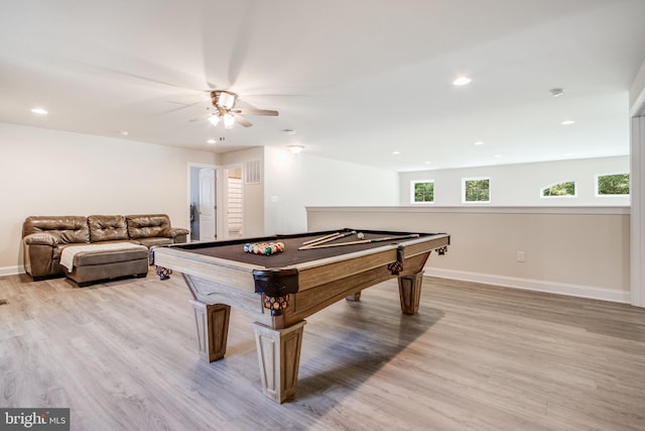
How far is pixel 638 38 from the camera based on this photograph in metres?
2.35

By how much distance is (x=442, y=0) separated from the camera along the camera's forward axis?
190 cm

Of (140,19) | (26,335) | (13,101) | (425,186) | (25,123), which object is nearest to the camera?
(140,19)

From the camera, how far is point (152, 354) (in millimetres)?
2270

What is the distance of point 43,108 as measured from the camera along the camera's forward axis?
3.98 metres

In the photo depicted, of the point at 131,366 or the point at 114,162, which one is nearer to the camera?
the point at 131,366

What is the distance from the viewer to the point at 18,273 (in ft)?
16.2

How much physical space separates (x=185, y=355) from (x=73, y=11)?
2405 millimetres

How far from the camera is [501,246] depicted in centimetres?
424

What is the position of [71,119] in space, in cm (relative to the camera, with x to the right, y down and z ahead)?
(-363, -138, 453)

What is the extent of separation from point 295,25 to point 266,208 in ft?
14.9

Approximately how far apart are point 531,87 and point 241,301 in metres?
3.57

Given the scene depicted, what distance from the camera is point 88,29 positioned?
221cm

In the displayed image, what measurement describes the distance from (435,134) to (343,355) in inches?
175

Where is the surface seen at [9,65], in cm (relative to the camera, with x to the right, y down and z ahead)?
(-273, -131, 274)

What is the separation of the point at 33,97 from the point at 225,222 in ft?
14.0

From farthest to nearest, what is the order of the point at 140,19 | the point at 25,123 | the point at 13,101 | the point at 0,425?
the point at 25,123
the point at 13,101
the point at 140,19
the point at 0,425

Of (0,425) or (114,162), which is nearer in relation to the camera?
(0,425)

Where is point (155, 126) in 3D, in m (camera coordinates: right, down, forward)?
(-2.61, -1.39, 4.91)

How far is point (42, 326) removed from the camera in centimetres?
278

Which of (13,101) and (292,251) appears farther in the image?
(13,101)

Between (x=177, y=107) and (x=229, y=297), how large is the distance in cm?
303

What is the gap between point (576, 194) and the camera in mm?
8047
